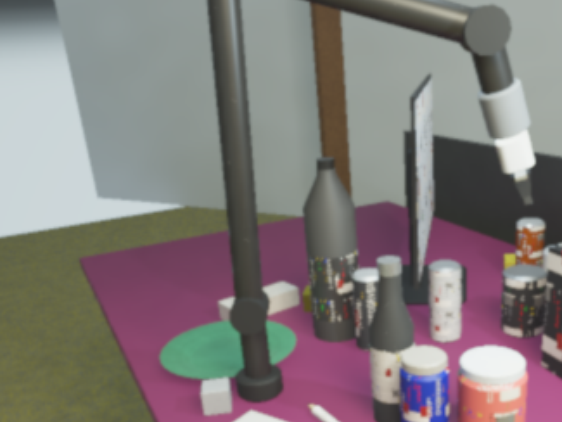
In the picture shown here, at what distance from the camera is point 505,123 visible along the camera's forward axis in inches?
32.26

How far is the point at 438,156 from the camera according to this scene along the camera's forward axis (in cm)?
193.7

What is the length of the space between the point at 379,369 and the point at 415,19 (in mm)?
427

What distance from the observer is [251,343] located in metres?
0.947

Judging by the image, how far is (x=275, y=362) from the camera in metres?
1.047

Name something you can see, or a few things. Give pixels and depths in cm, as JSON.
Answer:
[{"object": "bottle", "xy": [388, 343], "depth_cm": 82.1}, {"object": "monitor", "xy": [407, 281], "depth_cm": 136.6}]

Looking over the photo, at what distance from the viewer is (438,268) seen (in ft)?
3.475

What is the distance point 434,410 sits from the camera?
30.61 inches

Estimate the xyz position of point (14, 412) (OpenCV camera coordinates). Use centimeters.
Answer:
(-97.5, 74.7, 245.7)

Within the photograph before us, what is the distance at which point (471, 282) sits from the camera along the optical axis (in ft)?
4.421

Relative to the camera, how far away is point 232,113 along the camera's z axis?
2.857 feet

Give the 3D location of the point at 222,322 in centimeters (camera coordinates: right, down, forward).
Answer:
(-10.8, 21.0, 123.2)
